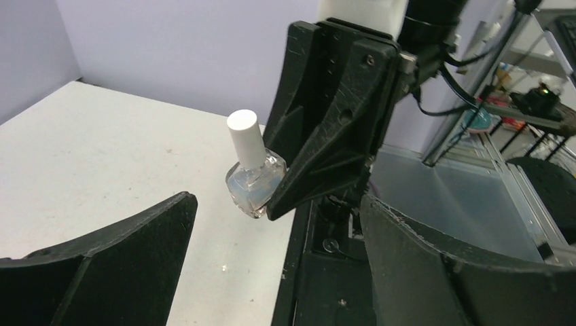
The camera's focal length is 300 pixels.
**Figure out the length of the white cap at pixel [242, 125]. Report lengths in centimeters. Reply in plain English.**
3.3 cm, roughly.

**What's the distance from my viewpoint to the white cap at pixel [242, 125], in centimeters? Reply in plain English.**
Roughly 14.5 cm.

**Can the hand, opened 3 cm, get around the white cap at pixel [242, 125]? Write 1 for yes and 0 for no.**
1

**How long would a straight line from the white cap at pixel [242, 125] to the bottle at pixel [255, 176] be, in centimeters? Reply in plain English.**
It's about 3.5 cm.

